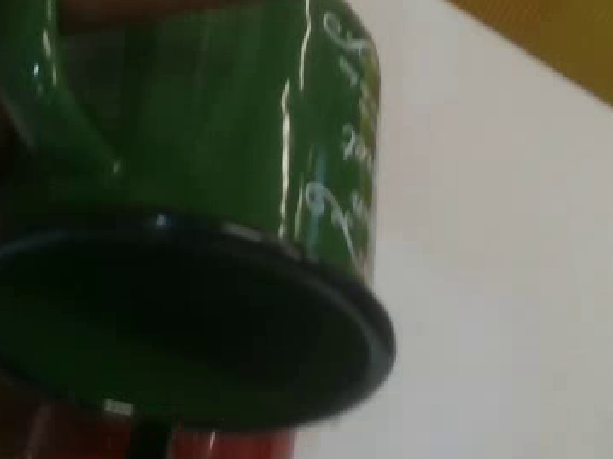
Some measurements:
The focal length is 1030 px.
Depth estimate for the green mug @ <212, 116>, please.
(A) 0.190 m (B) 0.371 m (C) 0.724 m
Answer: (A)
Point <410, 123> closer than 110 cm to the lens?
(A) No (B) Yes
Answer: (B)
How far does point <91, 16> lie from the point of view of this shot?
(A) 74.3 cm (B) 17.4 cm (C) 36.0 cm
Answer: (B)
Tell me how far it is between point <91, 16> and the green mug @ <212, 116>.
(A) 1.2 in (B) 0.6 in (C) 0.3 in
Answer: (A)
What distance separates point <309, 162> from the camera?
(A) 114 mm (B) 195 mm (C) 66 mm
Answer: (B)
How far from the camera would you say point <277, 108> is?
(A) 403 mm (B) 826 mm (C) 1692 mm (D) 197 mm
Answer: (D)
